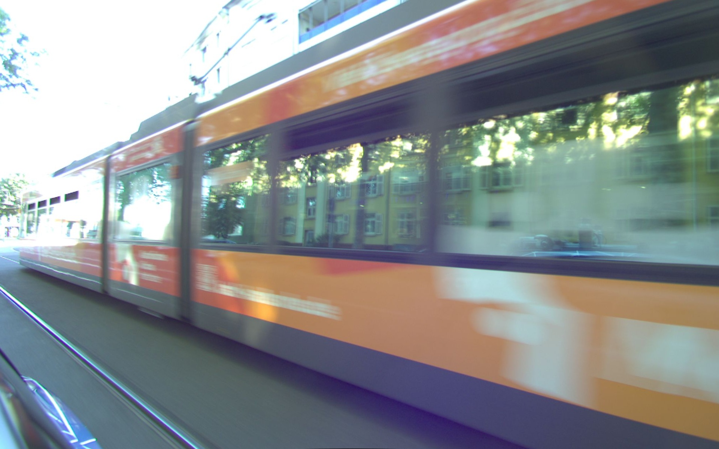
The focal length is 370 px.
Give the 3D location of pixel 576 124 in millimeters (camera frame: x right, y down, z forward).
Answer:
(1149, -498, 1932)

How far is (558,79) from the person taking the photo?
2045 mm

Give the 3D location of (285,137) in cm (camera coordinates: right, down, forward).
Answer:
(-65, -79, 355)

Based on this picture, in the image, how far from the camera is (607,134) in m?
1.88

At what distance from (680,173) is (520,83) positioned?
93 centimetres

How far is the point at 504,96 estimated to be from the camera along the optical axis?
86.2 inches

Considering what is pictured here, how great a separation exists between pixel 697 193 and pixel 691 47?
0.66 metres

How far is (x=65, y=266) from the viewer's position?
9.14 metres

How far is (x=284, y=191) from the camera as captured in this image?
3561 mm

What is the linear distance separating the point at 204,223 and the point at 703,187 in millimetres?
4593

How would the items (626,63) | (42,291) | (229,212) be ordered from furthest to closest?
(42,291) > (229,212) > (626,63)

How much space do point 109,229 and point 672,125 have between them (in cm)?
823

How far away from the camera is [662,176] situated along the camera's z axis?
5.72 ft

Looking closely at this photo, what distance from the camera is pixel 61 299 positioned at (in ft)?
25.6

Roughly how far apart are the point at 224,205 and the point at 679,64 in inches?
166

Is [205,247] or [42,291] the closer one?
[205,247]

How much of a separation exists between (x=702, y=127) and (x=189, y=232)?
16.2 ft

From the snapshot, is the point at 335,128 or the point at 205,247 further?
the point at 205,247

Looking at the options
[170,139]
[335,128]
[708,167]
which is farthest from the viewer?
[170,139]

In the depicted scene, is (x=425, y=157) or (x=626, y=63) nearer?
(x=626, y=63)

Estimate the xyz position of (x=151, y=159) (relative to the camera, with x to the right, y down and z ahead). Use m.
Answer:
(-3.24, -1.00, 5.99)

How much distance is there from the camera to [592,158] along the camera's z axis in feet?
6.24

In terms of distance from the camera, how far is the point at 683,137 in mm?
1657
